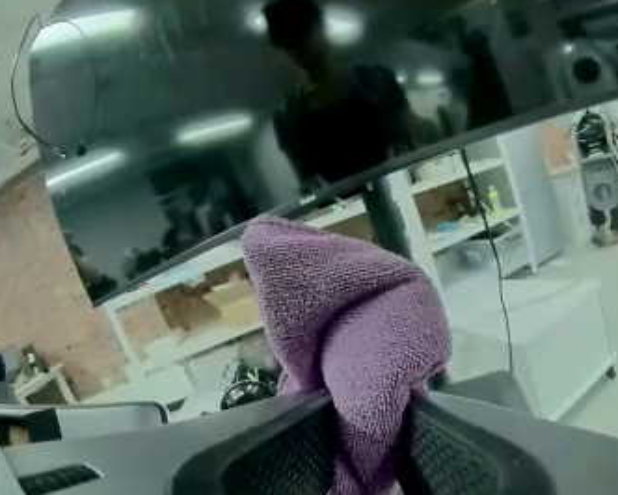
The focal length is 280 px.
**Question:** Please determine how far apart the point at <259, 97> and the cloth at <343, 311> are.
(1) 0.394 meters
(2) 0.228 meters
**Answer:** 1

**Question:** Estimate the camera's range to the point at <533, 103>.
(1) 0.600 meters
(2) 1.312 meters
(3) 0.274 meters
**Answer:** 3

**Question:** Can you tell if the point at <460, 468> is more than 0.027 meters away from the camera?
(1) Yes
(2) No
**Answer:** 1

